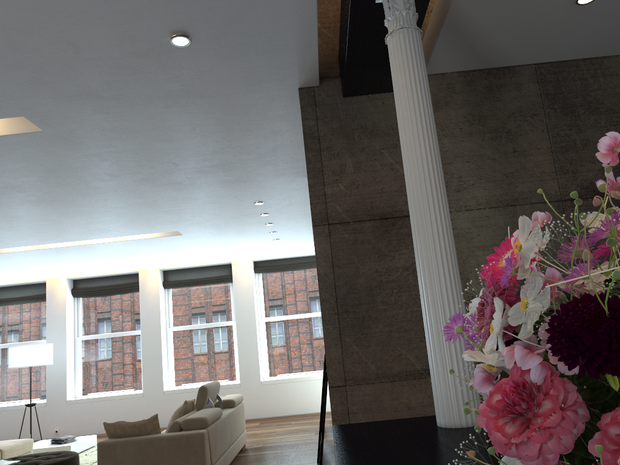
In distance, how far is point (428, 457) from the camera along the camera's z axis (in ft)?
5.22

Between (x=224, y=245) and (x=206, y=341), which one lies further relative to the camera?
(x=206, y=341)

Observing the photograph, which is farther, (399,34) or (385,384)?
(385,384)

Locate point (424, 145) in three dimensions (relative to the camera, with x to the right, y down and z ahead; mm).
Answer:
(475, -364, 2235)

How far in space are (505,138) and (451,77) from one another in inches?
21.8

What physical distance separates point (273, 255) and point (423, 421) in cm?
843

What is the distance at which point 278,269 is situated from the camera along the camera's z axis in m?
10.8

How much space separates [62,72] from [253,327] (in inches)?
302

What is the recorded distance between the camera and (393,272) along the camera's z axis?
339 cm

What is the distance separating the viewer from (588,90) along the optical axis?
3587 millimetres

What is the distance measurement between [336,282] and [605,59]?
2375 millimetres

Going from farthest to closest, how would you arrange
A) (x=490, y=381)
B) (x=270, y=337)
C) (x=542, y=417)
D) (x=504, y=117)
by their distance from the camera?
(x=270, y=337) > (x=504, y=117) > (x=490, y=381) > (x=542, y=417)

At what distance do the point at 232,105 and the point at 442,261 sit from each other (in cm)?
224

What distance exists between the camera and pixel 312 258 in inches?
426

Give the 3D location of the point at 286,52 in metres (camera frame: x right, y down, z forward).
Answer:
(-0.14, -1.07, 3.20)

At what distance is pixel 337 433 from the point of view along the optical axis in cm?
216

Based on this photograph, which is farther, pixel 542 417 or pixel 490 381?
pixel 490 381

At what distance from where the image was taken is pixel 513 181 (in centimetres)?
348

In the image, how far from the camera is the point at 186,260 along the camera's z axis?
9.94 metres

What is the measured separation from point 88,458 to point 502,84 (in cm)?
717

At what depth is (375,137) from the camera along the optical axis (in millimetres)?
3565

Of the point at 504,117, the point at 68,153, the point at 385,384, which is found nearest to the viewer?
the point at 385,384

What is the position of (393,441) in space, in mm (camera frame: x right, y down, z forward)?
(293, 730, 1875)
